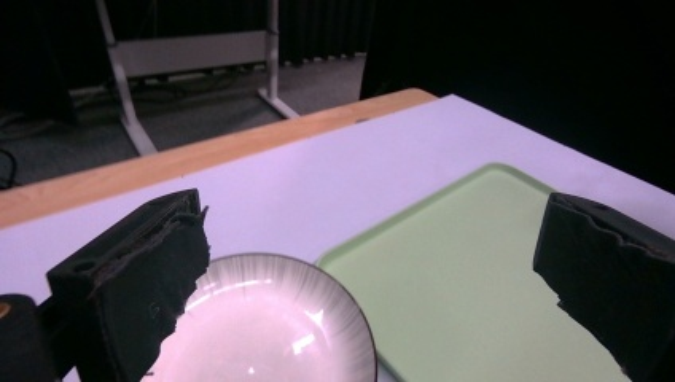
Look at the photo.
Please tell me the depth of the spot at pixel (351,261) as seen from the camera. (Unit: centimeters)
Estimated at 35.4 centimeters.

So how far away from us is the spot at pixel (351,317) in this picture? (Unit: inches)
Roughly 11.0 inches from the viewpoint.

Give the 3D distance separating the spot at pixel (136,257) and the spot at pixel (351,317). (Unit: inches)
My estimate is 9.5 inches.

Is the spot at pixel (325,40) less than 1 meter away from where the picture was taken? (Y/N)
N.

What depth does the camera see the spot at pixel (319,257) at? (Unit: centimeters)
That's 34.0 centimeters.

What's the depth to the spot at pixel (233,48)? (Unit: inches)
I'd say 66.9 inches.

